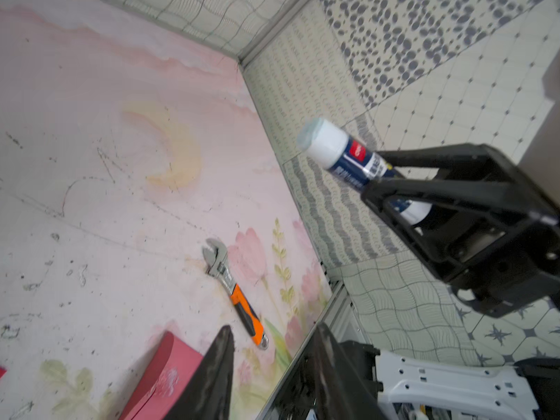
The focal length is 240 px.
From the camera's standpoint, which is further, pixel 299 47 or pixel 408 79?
pixel 299 47

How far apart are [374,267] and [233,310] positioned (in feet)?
1.486

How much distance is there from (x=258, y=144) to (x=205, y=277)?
375 mm

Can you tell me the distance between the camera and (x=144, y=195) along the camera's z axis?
34.5 cm

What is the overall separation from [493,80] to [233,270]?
2.074 ft

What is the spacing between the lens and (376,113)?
1.994 ft

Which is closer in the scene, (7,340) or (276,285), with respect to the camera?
(7,340)

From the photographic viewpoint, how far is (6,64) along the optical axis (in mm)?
264

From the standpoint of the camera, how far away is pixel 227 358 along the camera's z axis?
8.0cm

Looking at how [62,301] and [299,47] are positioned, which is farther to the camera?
[299,47]

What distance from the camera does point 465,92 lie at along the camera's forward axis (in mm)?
512

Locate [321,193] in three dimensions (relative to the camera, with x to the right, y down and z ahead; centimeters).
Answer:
(12.6, -4.8, 73.2)

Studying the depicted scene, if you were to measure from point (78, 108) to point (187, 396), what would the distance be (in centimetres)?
39.3

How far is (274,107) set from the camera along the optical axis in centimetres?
75.9

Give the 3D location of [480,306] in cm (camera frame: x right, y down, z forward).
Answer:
(12.7, 5.7, 15.5)

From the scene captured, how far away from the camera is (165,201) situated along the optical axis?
36.8cm

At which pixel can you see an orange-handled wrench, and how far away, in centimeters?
[234, 291], 40.5 centimeters

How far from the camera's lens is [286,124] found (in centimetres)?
74.8
